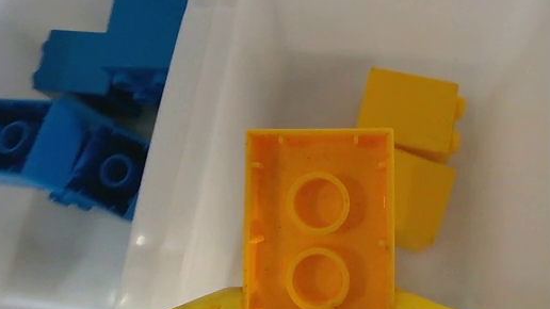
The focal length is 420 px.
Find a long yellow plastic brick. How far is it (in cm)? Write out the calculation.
Position in the image: (319, 214)
Opposite edges: (245, 267), (392, 267)
Size in the image = 392 - 245 = 147 px
Actual size: about 3.0 cm
Distance = focal length * actual size / size in the image = 420 * 3.0 / 147 = 8.6 cm
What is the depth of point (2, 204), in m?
0.200
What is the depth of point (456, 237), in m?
0.190
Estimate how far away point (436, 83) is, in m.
0.177
